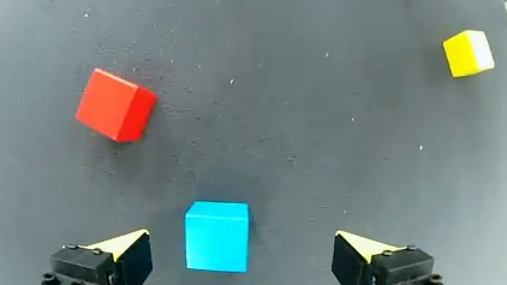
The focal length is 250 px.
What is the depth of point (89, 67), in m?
0.144
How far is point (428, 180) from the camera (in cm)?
14.4
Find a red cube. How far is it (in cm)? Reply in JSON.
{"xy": [115, 106], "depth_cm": 11.6}
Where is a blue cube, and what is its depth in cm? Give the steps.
Pixel: (216, 237)
Edge pixels: (185, 236), (249, 236)
Size in the image = 249 - 185 = 64 px
Actual size ~ 3.1 cm
Distance = focal length * actual size / size in the image = 250 * 3.1 / 64 = 12.1 cm
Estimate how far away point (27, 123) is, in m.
0.144
